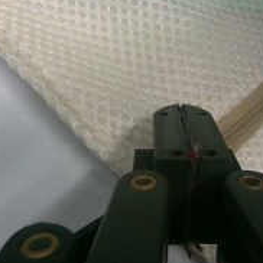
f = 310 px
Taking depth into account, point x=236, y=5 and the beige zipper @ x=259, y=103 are 5 cm apart.
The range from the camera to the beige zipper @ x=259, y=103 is 13 cm.
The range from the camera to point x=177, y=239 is 8 cm.
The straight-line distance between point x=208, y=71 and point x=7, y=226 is 9 cm.
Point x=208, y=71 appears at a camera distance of 13 cm.
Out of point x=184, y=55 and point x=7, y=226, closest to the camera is point x=7, y=226.
